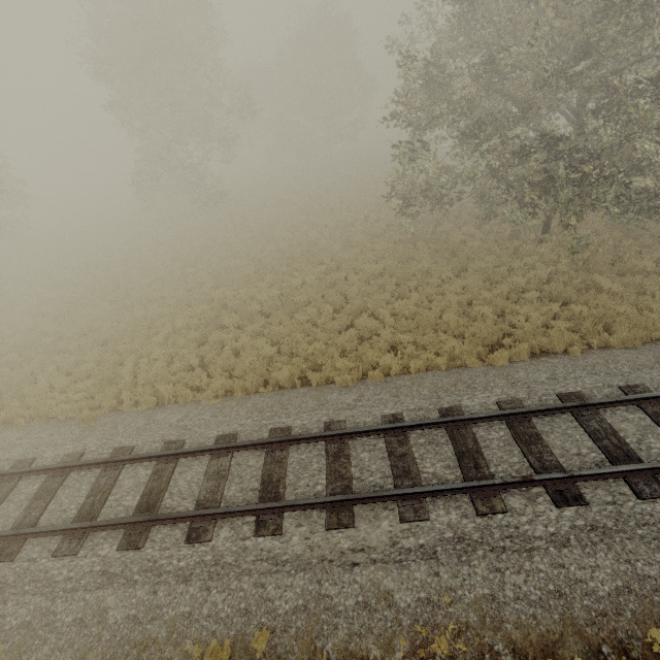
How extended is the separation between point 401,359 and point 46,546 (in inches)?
381

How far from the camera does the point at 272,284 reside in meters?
16.2

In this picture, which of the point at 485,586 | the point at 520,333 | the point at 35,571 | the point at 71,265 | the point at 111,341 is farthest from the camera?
the point at 71,265

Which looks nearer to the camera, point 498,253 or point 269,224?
point 498,253

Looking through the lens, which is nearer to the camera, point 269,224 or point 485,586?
point 485,586

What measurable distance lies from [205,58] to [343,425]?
31.6 meters

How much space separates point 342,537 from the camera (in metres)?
6.06

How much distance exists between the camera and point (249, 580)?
5883 mm

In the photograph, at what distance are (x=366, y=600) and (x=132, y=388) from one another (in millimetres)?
9610

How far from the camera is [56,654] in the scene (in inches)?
216

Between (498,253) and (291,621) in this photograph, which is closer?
(291,621)

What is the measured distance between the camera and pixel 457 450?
23.1 feet

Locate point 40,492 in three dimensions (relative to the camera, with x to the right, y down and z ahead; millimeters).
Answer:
(-6869, 3857, 7836)

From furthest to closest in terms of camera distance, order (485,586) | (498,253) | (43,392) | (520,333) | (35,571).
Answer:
(498,253) > (43,392) > (520,333) > (35,571) > (485,586)

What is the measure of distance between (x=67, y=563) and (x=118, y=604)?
1.52 meters

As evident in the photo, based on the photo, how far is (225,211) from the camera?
29.1 metres

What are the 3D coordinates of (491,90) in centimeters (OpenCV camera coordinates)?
(636, -945, 1300)

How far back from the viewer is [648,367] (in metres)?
8.24

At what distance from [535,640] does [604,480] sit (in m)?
3.06

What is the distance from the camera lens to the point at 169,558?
20.5 ft

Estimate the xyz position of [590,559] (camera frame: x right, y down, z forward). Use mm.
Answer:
(4229, 3726, 5359)

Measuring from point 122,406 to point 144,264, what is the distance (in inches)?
517

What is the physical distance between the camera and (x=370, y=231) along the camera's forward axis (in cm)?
1908
